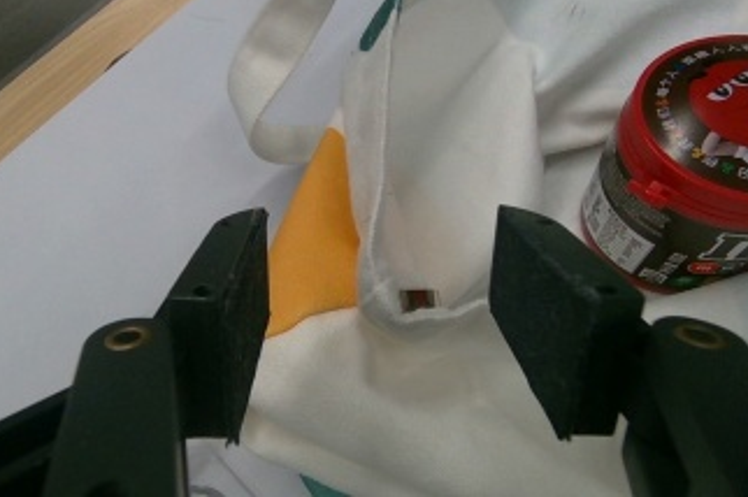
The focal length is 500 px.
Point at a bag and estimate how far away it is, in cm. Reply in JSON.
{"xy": [442, 114], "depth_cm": 21.3}
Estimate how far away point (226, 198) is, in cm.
26.0
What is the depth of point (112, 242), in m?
0.261
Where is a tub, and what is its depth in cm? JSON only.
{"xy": [721, 161], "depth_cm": 14.2}
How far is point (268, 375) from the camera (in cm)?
13.8
